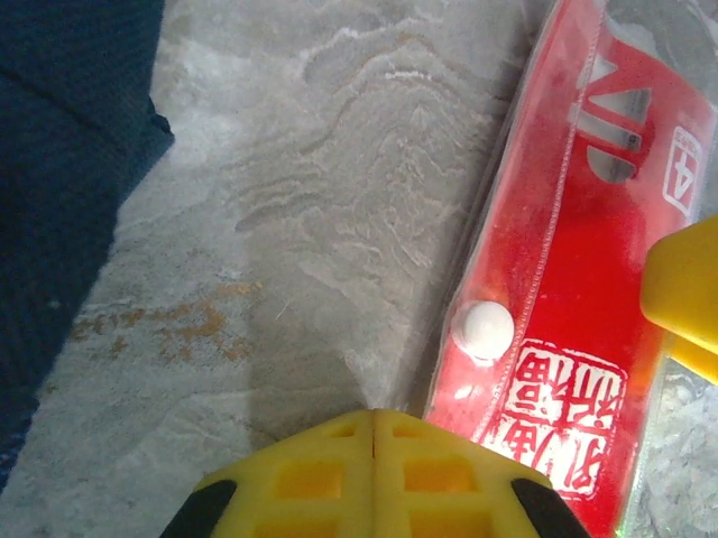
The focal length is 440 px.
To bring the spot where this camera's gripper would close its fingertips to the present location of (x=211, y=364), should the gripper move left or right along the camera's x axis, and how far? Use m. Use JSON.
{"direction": "left", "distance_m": 0.030}

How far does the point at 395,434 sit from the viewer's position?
0.079m

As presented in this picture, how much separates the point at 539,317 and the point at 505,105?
0.181 ft

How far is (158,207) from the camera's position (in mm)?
78

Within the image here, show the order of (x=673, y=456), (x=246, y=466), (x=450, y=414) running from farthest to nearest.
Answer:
(x=673, y=456)
(x=450, y=414)
(x=246, y=466)

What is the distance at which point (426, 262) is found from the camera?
0.106 m

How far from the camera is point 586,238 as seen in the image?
4.33 inches

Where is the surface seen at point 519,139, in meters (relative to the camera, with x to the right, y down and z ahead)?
(0.040, -0.031, 0.106)

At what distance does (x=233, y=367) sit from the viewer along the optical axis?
0.086m

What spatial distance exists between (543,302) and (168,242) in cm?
8.4

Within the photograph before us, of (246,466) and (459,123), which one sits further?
(459,123)

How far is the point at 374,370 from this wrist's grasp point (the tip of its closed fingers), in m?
0.014

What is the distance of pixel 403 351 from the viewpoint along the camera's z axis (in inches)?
4.12

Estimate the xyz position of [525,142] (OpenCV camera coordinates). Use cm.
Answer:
(4.1, -3.1, 10.6)

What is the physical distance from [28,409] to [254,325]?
3.8 cm

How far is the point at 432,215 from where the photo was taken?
0.347ft

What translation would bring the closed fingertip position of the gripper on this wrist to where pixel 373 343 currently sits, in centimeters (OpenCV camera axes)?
(0.2, -1.8, 0.7)

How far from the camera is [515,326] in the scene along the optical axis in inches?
4.03

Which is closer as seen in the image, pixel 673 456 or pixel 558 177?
pixel 558 177

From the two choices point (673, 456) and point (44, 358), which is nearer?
point (44, 358)

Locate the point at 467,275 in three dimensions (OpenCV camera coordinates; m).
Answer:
(0.026, 0.001, 0.102)

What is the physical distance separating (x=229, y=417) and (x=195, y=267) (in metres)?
0.030

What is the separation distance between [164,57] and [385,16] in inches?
1.91

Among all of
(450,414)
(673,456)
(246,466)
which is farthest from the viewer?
(673,456)

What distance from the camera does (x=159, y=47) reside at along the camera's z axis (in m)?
0.077

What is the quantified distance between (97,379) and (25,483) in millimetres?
19

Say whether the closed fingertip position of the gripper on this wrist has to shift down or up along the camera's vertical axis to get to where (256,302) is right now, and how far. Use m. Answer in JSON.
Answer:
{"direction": "up", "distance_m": 0.028}
